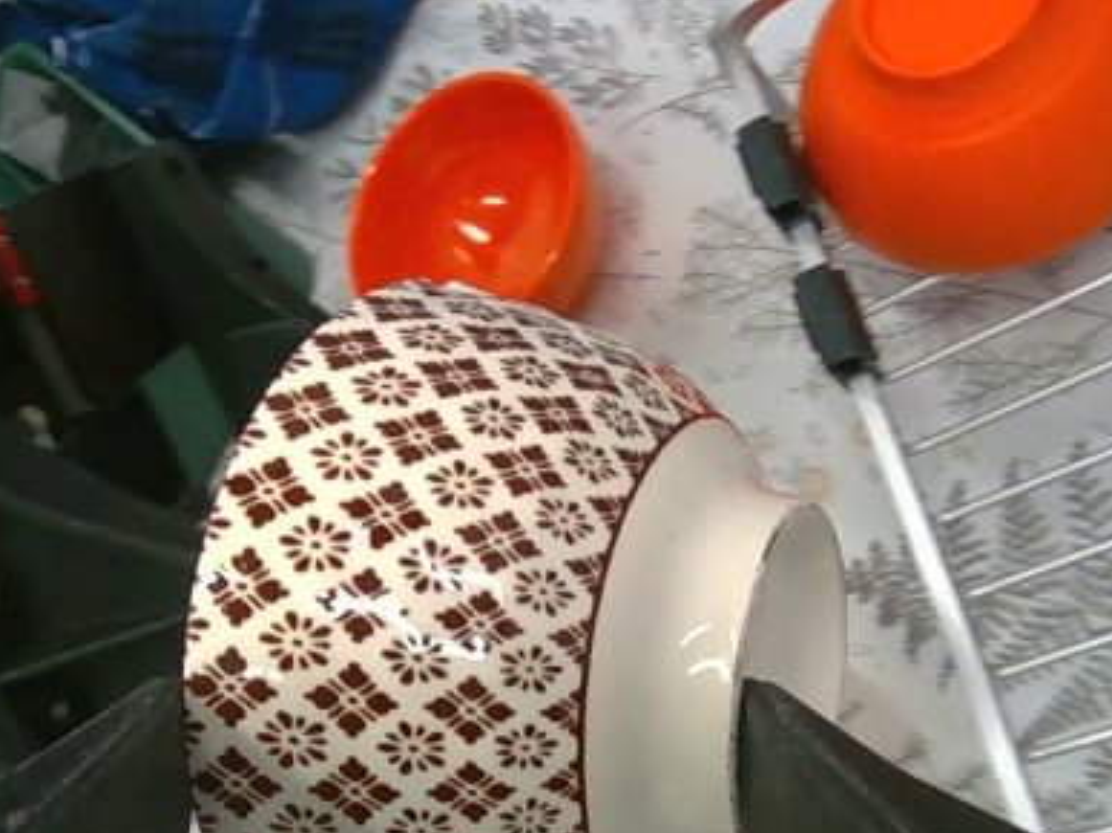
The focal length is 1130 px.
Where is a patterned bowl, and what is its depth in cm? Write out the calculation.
Position in the image: (498, 575)
Endpoints: (214, 511), (734, 817)
Size in pixels = sqrt((734 - 214)**2 + (817 - 511)**2) = 603 px
Actual size ~ 7.5 cm
Depth = focal length * actual size / size in pixels = 1130 * 7.5 / 603 = 14.1 cm
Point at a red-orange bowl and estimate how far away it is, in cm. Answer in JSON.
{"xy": [481, 191], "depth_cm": 46.7}
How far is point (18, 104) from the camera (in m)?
0.611
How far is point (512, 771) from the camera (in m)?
0.133
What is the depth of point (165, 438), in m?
0.302
